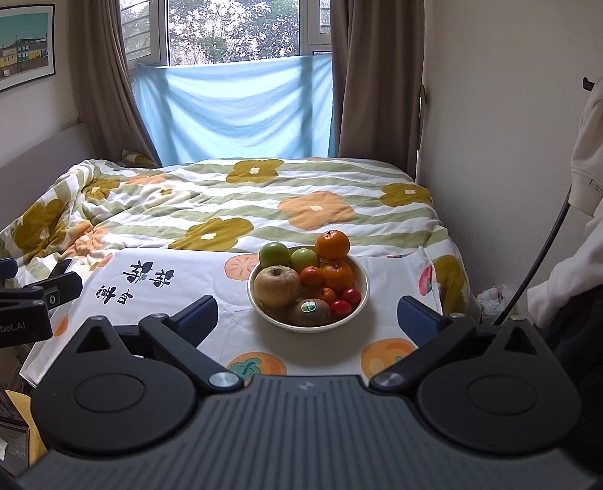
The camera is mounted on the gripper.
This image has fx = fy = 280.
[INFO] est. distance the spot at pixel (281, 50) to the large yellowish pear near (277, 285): 154.3 centimeters
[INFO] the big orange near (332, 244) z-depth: 46.9 centimeters
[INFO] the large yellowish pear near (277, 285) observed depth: 40.4 centimeters
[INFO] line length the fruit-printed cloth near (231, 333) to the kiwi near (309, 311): 12.8 centimeters
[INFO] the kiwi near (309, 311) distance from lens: 38.4 centimeters
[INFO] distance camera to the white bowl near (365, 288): 43.7 centimeters
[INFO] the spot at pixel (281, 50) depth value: 141.5 centimeters
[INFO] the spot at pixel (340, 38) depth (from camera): 121.8 centimeters
